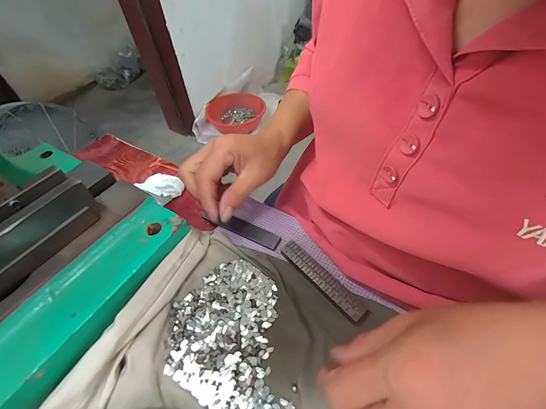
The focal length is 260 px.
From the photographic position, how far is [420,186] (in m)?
0.166

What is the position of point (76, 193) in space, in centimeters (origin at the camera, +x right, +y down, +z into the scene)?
(-16.6, -0.9, 22.1)

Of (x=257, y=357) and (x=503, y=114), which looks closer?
(x=503, y=114)

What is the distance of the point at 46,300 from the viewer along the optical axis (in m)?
0.205

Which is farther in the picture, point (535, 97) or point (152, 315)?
point (152, 315)

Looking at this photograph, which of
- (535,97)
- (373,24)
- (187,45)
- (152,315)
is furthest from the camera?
(187,45)

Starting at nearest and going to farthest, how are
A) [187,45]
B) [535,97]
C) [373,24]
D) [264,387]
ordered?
[535,97]
[373,24]
[264,387]
[187,45]

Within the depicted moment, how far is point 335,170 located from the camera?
9.49 inches

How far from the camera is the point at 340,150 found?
8.95 inches

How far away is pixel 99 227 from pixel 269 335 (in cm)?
18.4

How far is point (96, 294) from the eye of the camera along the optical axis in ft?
0.698

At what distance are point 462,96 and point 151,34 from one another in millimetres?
1594

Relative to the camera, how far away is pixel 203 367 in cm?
21.3

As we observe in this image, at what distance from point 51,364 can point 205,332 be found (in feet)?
0.354

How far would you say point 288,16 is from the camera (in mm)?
2087

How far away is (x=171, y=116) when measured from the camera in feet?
5.348

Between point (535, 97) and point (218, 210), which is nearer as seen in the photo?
point (535, 97)

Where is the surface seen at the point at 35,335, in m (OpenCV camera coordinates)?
(-0.175, 0.096, 0.191)

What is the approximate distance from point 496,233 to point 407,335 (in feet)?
0.238

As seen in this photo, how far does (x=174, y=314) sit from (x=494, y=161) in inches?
10.16

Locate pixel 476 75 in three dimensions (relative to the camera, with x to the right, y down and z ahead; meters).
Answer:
(0.097, -0.062, 0.125)

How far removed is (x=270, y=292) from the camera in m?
0.252

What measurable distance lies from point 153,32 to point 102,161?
1242 mm
